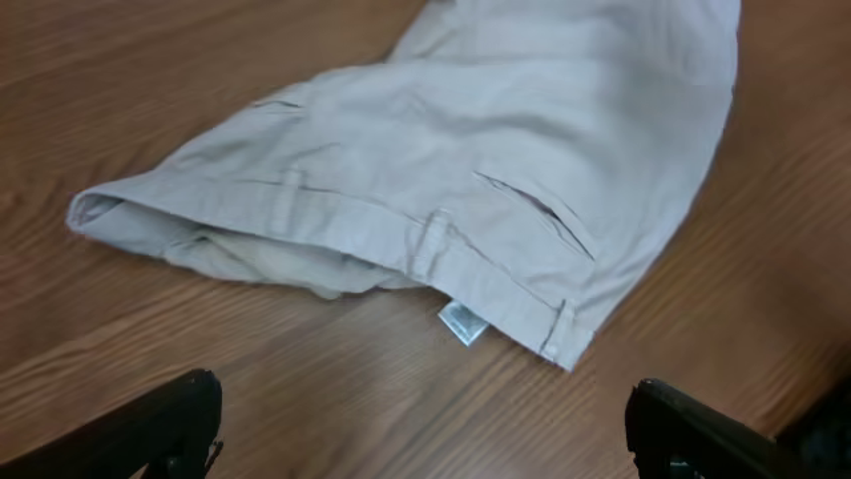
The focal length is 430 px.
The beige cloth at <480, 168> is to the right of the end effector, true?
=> yes
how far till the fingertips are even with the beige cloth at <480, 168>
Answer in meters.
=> about 0.299 meters
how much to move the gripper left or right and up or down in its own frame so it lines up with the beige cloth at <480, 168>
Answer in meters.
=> 0.047 meters right, 0.038 meters down
